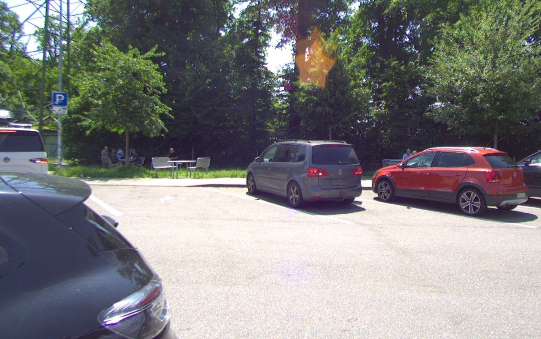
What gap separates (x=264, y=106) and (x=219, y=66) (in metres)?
5.79

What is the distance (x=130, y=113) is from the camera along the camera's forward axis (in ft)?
58.5

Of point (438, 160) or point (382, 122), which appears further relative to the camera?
point (382, 122)

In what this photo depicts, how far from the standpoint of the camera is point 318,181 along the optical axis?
8726mm

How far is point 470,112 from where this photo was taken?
17.0 m

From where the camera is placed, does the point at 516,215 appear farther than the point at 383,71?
No

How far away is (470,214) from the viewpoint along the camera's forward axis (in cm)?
815

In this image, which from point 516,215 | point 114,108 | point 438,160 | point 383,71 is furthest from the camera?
point 383,71

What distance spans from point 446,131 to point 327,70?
33.8ft

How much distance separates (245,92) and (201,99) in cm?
336

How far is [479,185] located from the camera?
26.5ft

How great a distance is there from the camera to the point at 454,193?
8528mm

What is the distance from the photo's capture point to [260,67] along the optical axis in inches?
1038

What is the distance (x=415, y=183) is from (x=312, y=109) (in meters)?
9.35

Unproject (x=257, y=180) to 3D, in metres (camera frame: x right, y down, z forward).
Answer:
(-0.38, 0.30, 11.19)

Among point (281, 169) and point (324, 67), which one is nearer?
point (281, 169)

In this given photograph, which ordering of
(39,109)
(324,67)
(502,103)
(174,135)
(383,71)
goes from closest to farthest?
(502,103) → (324,67) → (174,135) → (383,71) → (39,109)

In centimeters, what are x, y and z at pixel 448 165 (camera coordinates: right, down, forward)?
(419, -9, 868)

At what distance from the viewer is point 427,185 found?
29.9ft

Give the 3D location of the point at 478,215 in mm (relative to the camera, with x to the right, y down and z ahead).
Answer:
(4538, 956, 8091)

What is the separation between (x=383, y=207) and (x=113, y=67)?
15322mm

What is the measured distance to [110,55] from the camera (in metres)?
19.1

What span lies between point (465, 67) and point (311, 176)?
11.6 m
